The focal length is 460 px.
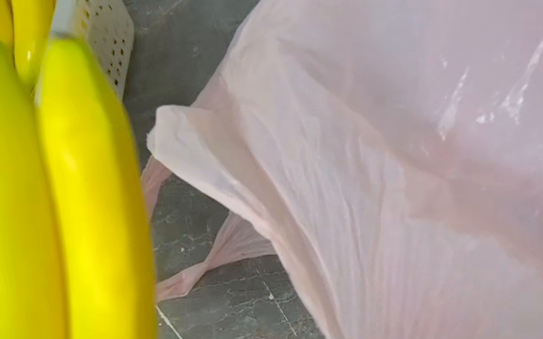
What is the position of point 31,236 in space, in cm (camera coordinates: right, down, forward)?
(-8.3, 2.4, 18.1)

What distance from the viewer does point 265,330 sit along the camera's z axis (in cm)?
33.6

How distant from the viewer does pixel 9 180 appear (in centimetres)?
18.1

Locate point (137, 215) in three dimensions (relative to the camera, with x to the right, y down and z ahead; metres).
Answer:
(-0.050, 0.018, 0.191)

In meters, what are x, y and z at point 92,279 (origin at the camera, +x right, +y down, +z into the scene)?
(-0.064, 0.039, 0.180)

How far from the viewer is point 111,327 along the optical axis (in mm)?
177

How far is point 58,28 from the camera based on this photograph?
39.9 cm

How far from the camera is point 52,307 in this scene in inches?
7.03

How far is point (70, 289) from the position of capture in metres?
0.18

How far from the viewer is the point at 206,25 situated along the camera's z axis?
19.37 inches

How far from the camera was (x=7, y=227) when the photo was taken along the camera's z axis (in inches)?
7.02

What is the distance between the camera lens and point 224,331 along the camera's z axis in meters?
0.35
